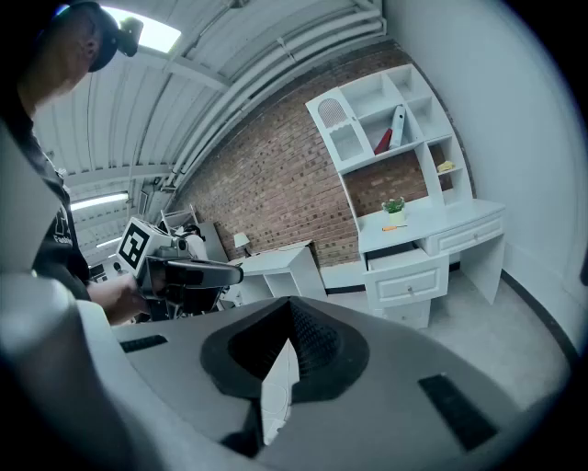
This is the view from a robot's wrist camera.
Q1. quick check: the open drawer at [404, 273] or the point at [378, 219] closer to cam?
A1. The open drawer at [404, 273]

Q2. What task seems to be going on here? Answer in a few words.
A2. Operating a hand-held gripper device

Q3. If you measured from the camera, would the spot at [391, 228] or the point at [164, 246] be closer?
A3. The point at [164, 246]

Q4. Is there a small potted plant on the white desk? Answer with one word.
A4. Yes

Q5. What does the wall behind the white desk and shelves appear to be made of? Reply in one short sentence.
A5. It appears to be made of brick.

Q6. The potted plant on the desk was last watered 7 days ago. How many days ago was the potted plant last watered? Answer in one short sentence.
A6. It was last watered 7 days ago.

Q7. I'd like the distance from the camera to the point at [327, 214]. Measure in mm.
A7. Roughly 1426mm

